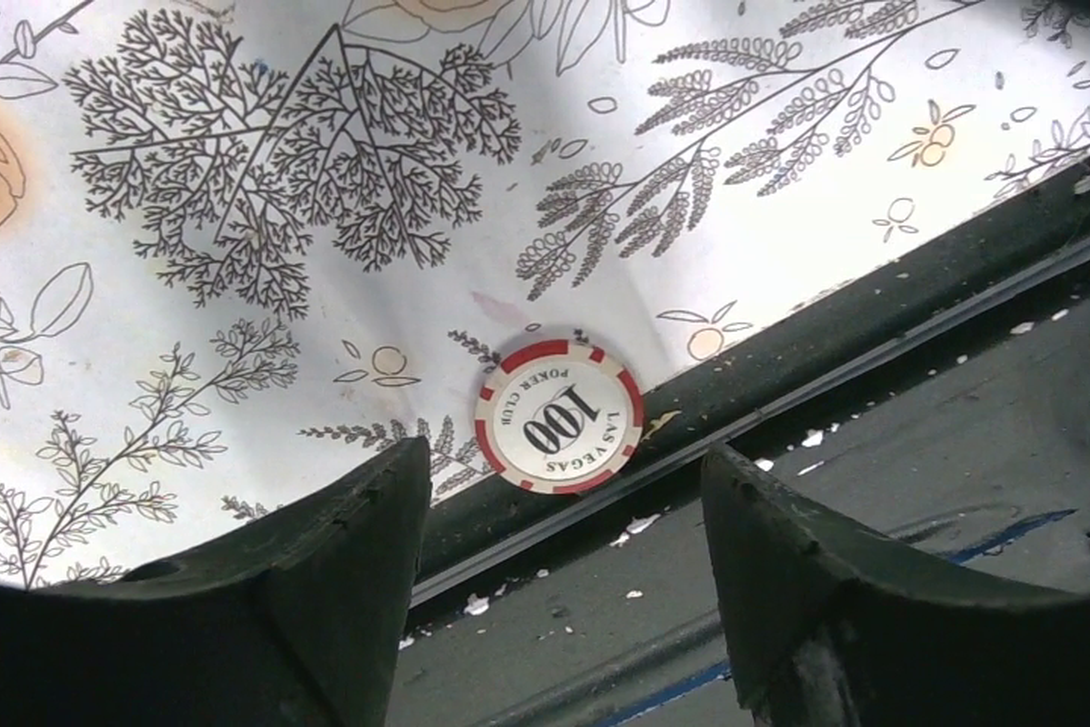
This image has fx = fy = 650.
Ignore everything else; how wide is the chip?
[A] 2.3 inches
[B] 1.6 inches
[B] 1.6 inches
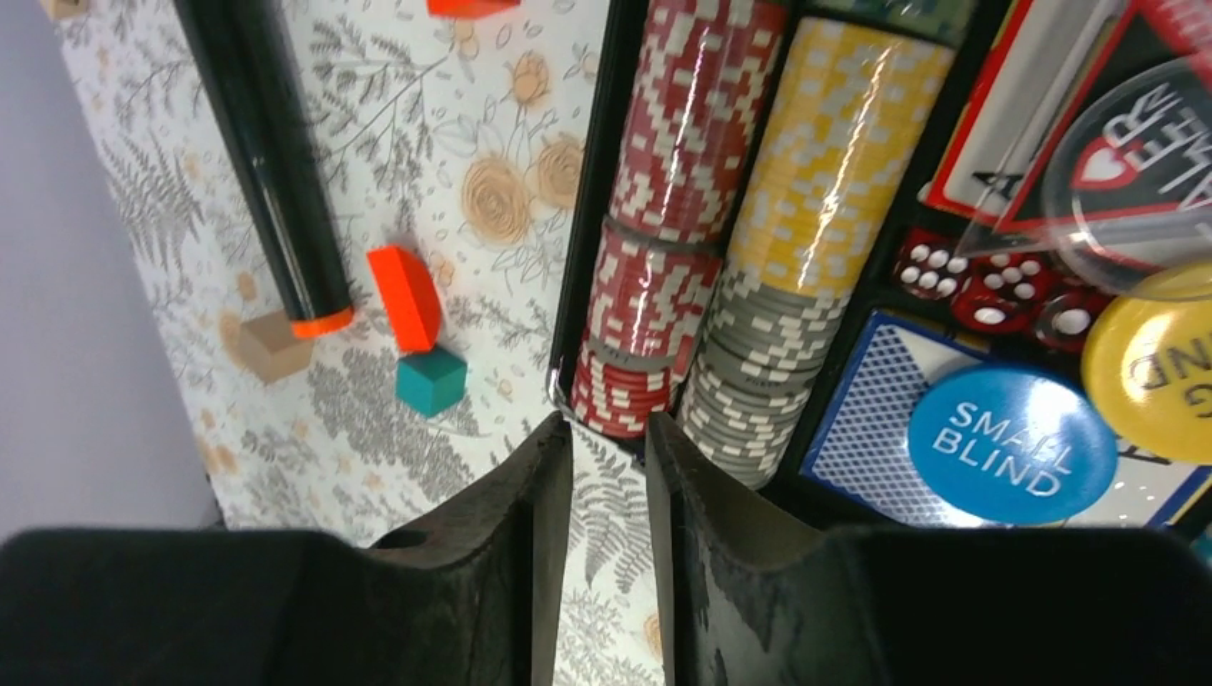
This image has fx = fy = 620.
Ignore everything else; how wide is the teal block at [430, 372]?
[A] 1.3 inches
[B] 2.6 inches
[A] 1.3 inches
